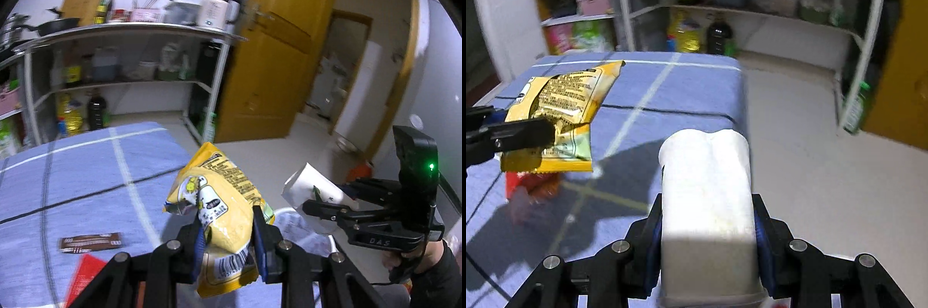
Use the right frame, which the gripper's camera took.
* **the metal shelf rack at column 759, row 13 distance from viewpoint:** 94.2 cm.
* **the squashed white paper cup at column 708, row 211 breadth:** 3.7 cm.
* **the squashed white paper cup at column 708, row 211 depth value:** 8.9 cm.
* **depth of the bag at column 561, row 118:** 12.9 cm.
